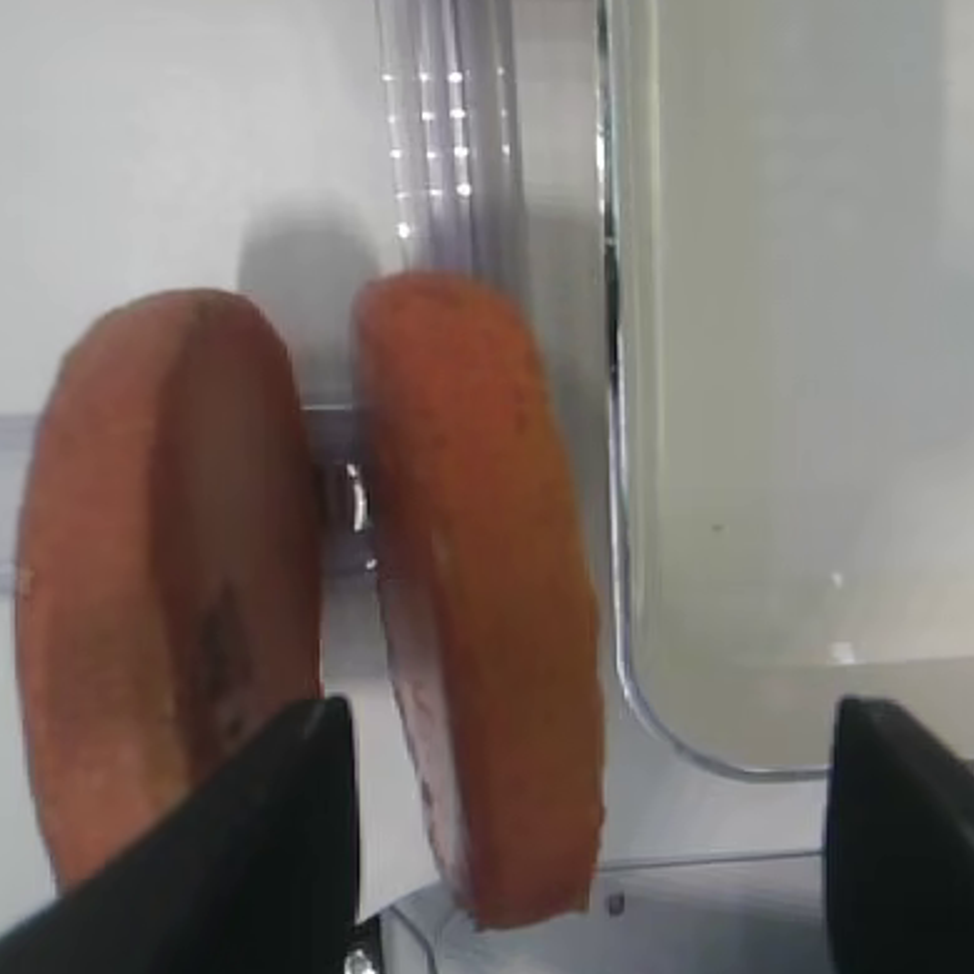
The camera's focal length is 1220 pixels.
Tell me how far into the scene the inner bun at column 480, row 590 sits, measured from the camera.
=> roughly 13.5 cm
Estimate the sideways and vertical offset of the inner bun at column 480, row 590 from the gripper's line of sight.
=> 1.3 cm to the left, then 0.8 cm up
